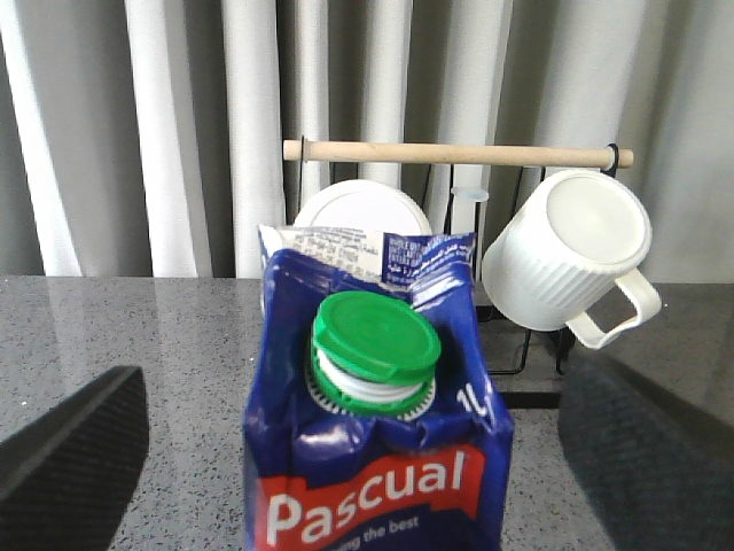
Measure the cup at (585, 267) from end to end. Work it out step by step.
Actual size ~ 9.9 cm
Edges: (517, 212), (648, 318)
Apparent size = sqrt((648 - 517)**2 + (318 - 212)**2) = 169 px
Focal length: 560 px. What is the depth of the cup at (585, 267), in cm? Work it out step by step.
Depth = focal length * actual size / apparent size = 560 * 9.9 / 169 = 32.8 cm
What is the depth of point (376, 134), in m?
0.53
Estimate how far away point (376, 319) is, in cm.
13.7
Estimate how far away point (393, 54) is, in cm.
49.4
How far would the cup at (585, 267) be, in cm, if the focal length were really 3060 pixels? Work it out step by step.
Depth = focal length * actual size / apparent size = 3060 * 9.9 / 169 = 179.3 cm
